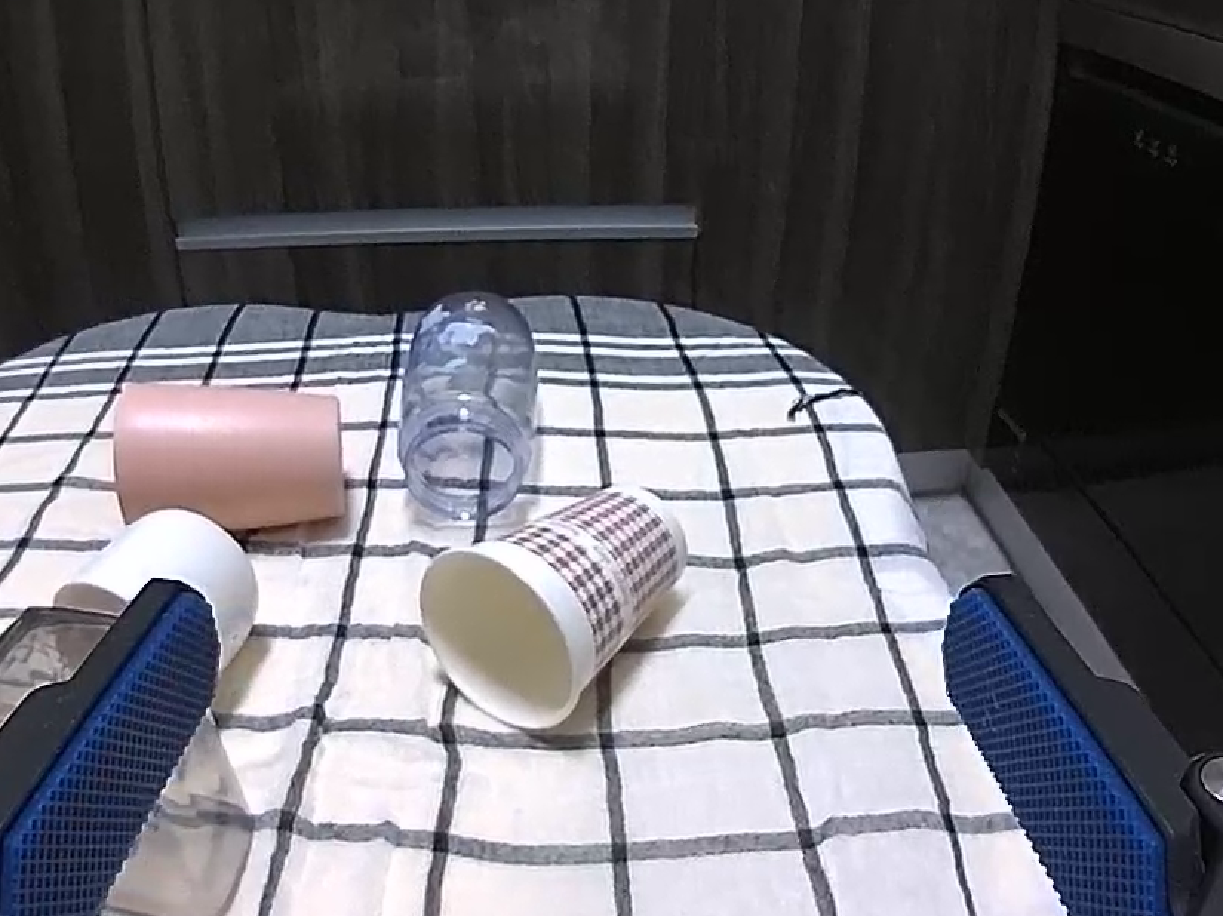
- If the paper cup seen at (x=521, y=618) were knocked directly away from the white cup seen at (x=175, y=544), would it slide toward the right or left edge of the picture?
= right
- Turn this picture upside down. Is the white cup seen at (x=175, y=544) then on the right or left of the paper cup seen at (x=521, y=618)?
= right
